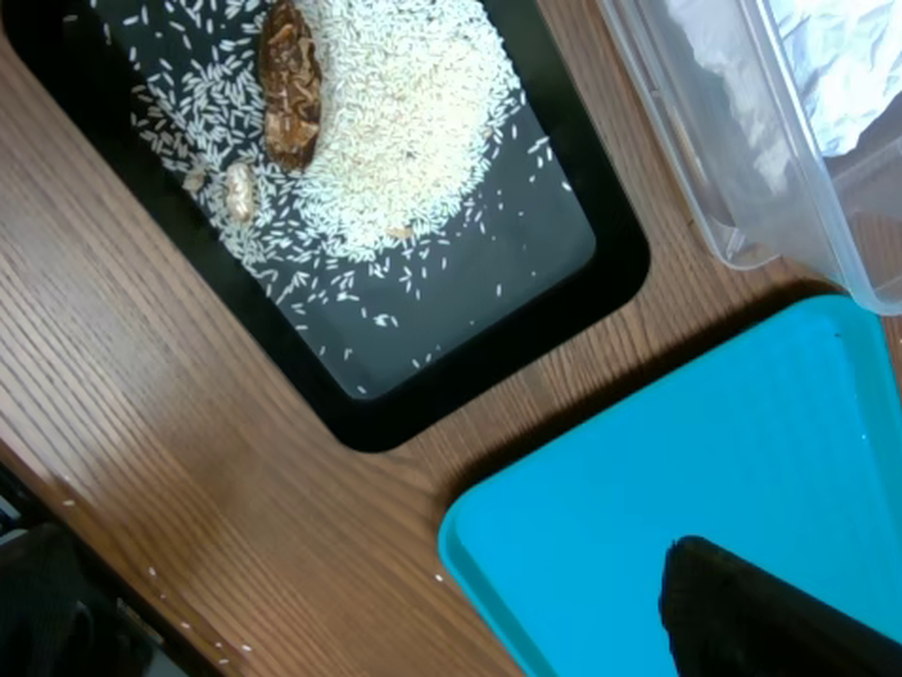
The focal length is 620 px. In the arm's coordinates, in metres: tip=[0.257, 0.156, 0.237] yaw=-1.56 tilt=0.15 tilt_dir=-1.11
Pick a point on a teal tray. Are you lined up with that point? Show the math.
Teal tray: at (751, 454)
Spot straight below the gripper: (310, 229)
Gap right in the image ≈ 0.291 m
Gap up in the image ≈ -0.156 m
Image right, in the arm's axes = (cos(yaw), sin(yaw)) = (cos(-1.56), sin(-1.56)) = (0.011, -1.000)
Image up, in the arm's axes = (-sin(yaw), cos(yaw)) = (1.000, 0.011)
Move = gap right × image right + gap up × image up = 0.291 × (0.011, -1.000) + (-0.156) × (1.000, 0.011) = (-0.153, -0.293) m
Target = tip + move = (0.257, 0.156) + (-0.153, -0.293) = (0.104, -0.137) m
Distance to move = √((-0.153)² + (-0.293)²) = 0.331 m
Lined up (within 0.02 m)? 0.331 ≥ 0.02, so no
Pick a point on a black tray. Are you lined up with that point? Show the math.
Black tray: at (566, 261)
Spot straight below the gripper: (310, 229)
Gap right in the image ≈ 0.140 m
Gap up in the image ≈ -0.020 m
Image right, in the arm's axes = (cos(yaw), sin(yaw)) = (cos(-1.56), sin(-1.56)) = (0.011, -1.000)
Image up, in the arm's axes = (-sin(yaw), cos(yaw)) = (1.000, 0.011)
Move = gap right × image right + gap up × image up = 0.140 × (0.011, -1.000) + (-0.020) × (1.000, 0.011) = (-0.018, -0.140) m
Target = tip + move = (0.257, 0.156) + (-0.018, -0.140) = (0.239, 0.016) m
Distance to move = √((-0.018)² + (-0.140)²) = 0.141 m
Lined up (within 0.02 m)? 0.141 ≥ 0.02, so no
